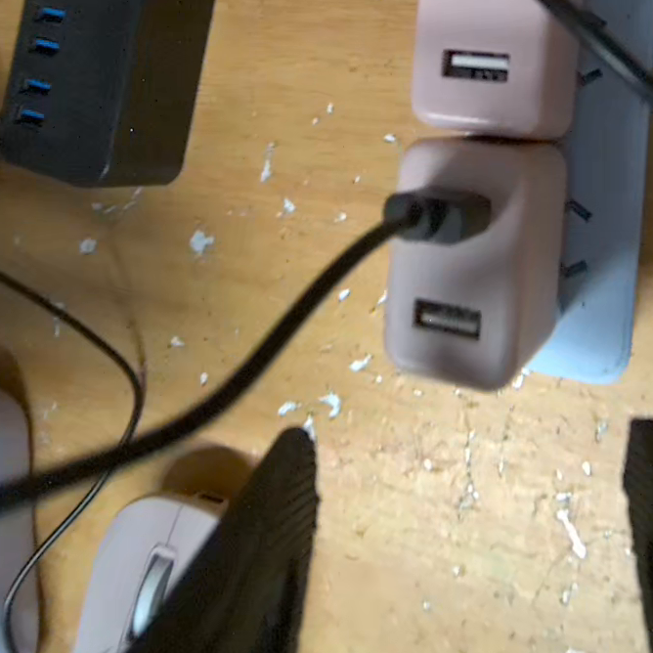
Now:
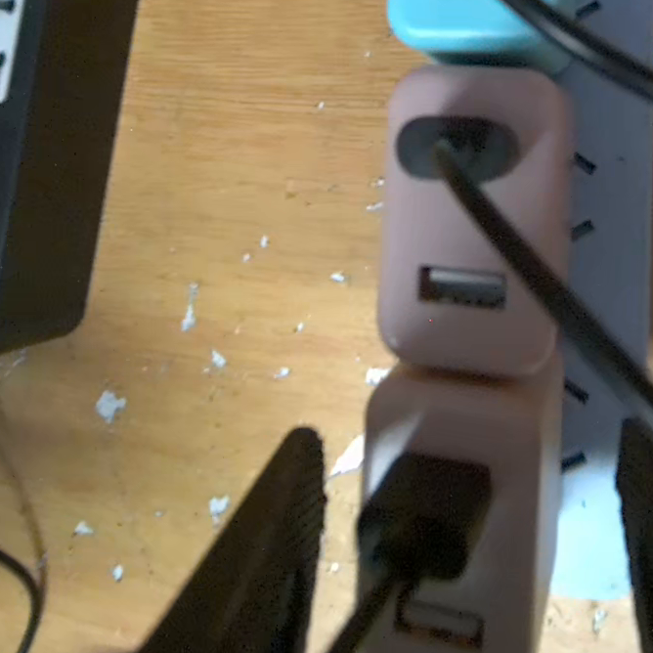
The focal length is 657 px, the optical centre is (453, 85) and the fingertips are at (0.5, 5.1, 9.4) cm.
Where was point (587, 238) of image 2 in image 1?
[594, 83]
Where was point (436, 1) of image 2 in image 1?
out of view
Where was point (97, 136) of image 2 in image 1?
[198, 14]
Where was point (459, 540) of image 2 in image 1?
[460, 222]
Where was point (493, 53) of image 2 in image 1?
out of view
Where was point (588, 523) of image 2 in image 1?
[587, 323]
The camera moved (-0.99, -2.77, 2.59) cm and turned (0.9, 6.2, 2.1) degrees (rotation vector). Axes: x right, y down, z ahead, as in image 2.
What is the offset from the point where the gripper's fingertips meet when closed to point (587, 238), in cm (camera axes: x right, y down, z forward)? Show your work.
In image 1: (594, 83)
Lens distortion: small
With the camera's turn undone = (594, 83) rotated by (-0.9, -6.2, -2.1) degrees = (521, 89)
Shift in y = 89 - 238 = -149 px
Pixels from centre = 89 - 85 = 4 px
Depth = (focal length * move down - pixels from centre * move ahead) / shift = (657 * (-2.77) - 4 * 2.59) / (-149) = (-1819.89 - 10.36) / (-149) = -1830.25 / (-149) = 12.3 cm
Right of the camera ≈ 2.5 cm
Down from the camera ≈ 2.7 cm
Offset = (right, down, depth) - fingertips = (2.5, 2.7, 12.3) - (0.5, 5.1, 9.4) = (2.0, -2.4, 2.9) cm
Between the fingers? no
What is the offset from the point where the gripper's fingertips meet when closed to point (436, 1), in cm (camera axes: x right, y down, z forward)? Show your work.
In image 1: out of view, so can't triangulate
Depth ≈ 9.2 cm
Right of the camera = (x - centre x) * depth / focal length = (436 - 453) * 9.2 / 657 = -0.2 cm
Down from the camera = (y - centre y) * depth / focal length = (1 - 85) * 9.2 / 657 = -1.2 cm
Offset = (right, down, depth) - fingertips = (-0.2, -1.2, 9.2) - (0.5, 5.1, 9.4) = (-0.7, -6.3, -0.2) cm
Between the fingers? no
